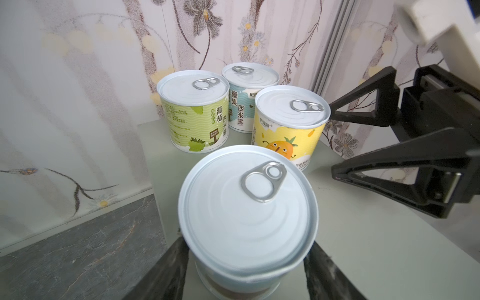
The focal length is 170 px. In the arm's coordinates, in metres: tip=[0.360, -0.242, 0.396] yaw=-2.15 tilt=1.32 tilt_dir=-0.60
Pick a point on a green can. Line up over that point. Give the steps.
Green can: pixel (192, 91)
Where the gripper would land: (244, 245)
Error right in the picture: about -0.055 m
Error up in the picture: about 0.134 m
Picture right, in the arm's axes = (cos(yaw), sin(yaw)) = (cos(-2.15), sin(-2.15)) = (-0.547, -0.837)
Picture up, in the arm's axes = (-sin(yaw), cos(yaw)) = (0.837, -0.547)
Move = error right * picture right + error up * picture up = -0.055 * (-0.547, -0.837) + 0.134 * (0.837, -0.547) = (0.142, -0.027) m
Goal = tip + move = (0.360, -0.242) + (0.142, -0.027) = (0.502, -0.269) m
Length of the move = sqrt(0.142^2 + (-0.027)^2) = 0.145 m
Lined up before the move (within 0.02 m)? 0.145 >= 0.02, so no
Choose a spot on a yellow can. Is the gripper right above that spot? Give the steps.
Yellow can: pixel (292, 113)
Where the gripper would land: (244, 245)
Error right in the picture: about 0.046 m
Error up in the picture: about 0.105 m
Picture right, in the arm's axes = (cos(yaw), sin(yaw)) = (cos(-2.15), sin(-2.15)) = (-0.547, -0.837)
Picture up, in the arm's axes = (-sin(yaw), cos(yaw)) = (0.837, -0.547)
Move = error right * picture right + error up * picture up = 0.046 * (-0.547, -0.837) + 0.105 * (0.837, -0.547) = (0.063, -0.096) m
Goal = tip + move = (0.360, -0.242) + (0.063, -0.096) = (0.423, -0.338) m
Length of the move = sqrt(0.063^2 + (-0.096)^2) = 0.115 m
Lined up (within 0.02 m)? 0.115 >= 0.02, so no
